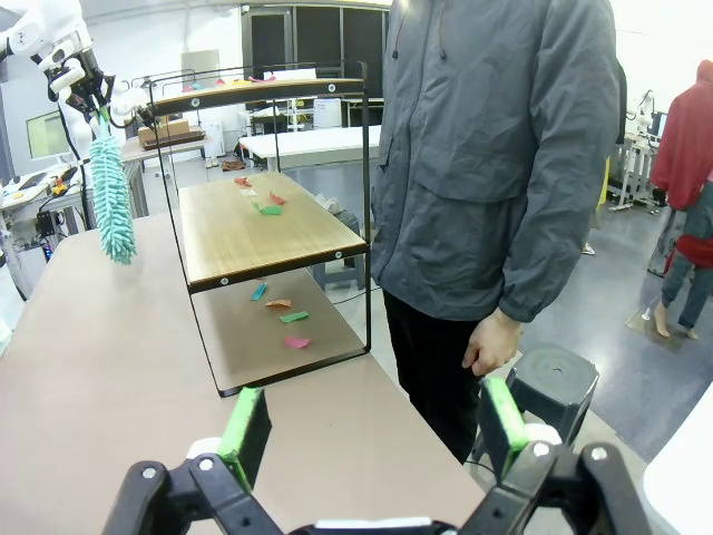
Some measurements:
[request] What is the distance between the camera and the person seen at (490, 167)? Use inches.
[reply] approximately 20.8 inches
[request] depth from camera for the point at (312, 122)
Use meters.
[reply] approximately 5.617 meters
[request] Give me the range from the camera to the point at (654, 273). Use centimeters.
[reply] approximately 229.0 centimeters
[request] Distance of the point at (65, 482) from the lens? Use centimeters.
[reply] approximately 32.1 centimeters
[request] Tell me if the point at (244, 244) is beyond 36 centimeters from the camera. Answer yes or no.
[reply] yes
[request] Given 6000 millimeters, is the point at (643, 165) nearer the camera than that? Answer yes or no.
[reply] yes
